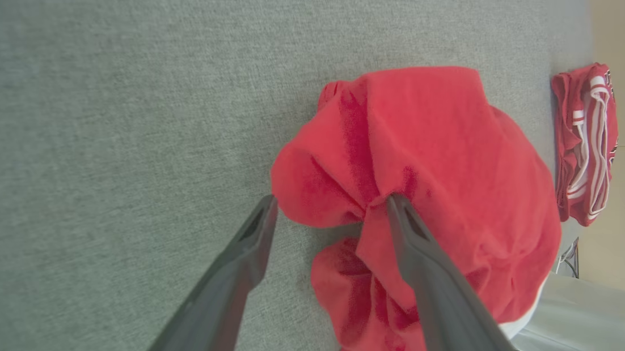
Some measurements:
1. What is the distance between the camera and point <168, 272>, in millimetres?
~126 mm
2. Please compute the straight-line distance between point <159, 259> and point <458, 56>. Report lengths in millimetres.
~256 mm
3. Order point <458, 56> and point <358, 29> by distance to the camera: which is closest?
point <358, 29>
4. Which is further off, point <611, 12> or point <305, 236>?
point <611, 12>
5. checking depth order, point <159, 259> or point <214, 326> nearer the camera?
point <214, 326>
